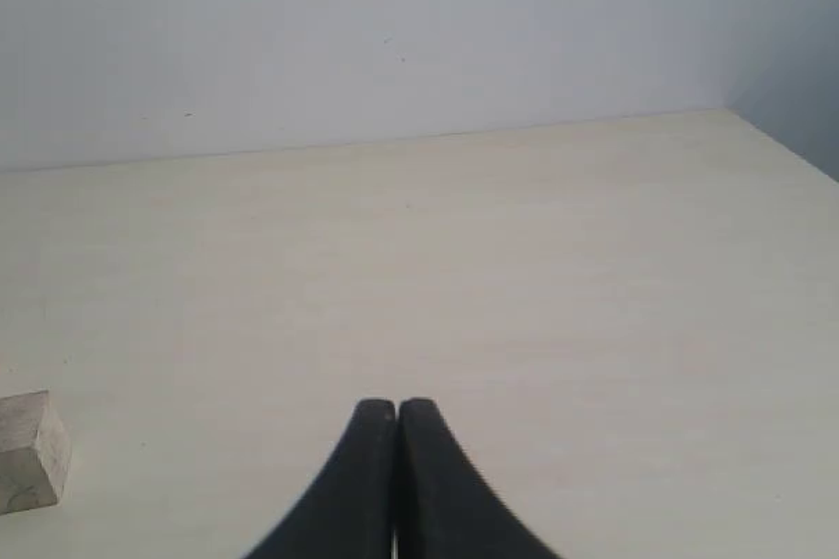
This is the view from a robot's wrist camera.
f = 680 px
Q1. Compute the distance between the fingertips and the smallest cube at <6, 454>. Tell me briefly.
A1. Approximately 26.1 centimeters.

